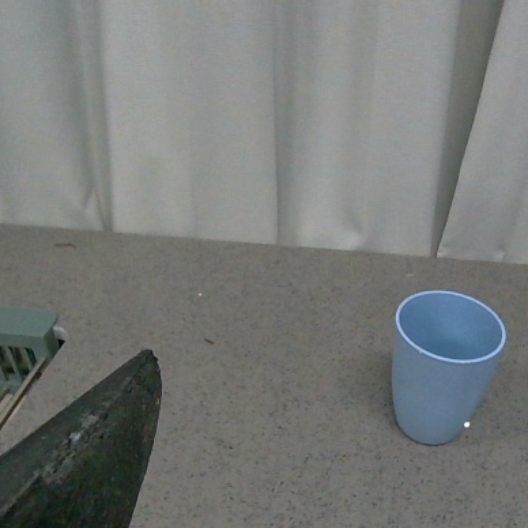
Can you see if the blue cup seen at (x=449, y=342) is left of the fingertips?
nope
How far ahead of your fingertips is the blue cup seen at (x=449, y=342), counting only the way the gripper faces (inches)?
Looks like 10.8 in.
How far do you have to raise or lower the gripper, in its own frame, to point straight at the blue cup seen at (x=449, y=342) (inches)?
Move the gripper 7.9 in down.
